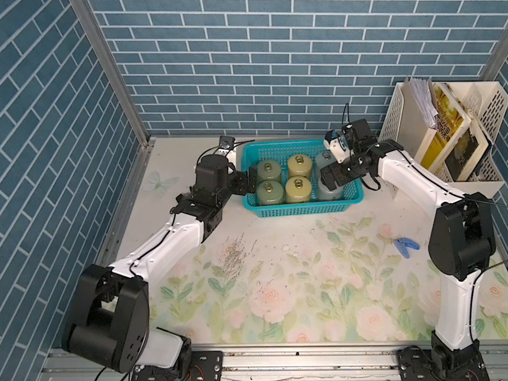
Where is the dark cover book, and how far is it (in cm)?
(471, 144), 95.4 cm
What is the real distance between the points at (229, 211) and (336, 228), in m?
0.337
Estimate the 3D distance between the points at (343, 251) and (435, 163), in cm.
41.1
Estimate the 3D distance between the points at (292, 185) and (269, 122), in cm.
34.3
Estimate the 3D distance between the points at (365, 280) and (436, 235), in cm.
39.4
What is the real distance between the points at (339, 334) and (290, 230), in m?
0.311
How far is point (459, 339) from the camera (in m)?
0.631
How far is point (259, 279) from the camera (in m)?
0.893
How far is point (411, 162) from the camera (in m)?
0.649
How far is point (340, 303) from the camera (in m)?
0.852
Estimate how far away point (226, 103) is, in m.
1.162
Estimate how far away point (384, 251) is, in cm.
94.7
